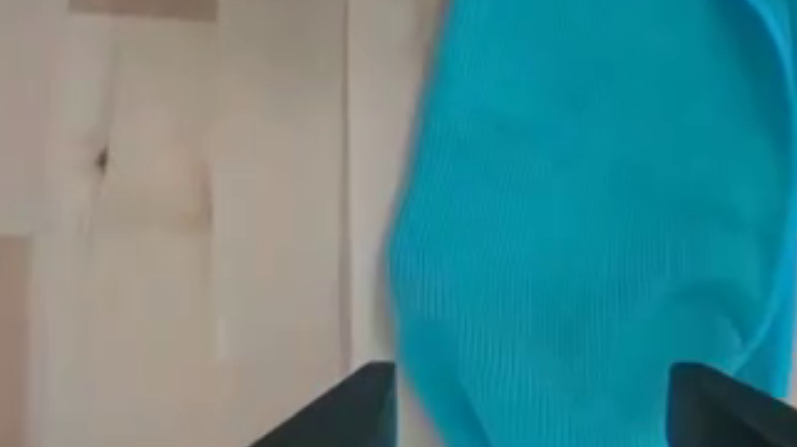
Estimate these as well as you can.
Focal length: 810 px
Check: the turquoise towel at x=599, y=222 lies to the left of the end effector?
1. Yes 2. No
2

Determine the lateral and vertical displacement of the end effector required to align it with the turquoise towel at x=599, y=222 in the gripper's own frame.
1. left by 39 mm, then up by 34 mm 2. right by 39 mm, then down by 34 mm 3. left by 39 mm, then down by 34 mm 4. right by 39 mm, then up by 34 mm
2

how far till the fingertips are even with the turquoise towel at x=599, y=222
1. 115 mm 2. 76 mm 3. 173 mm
3

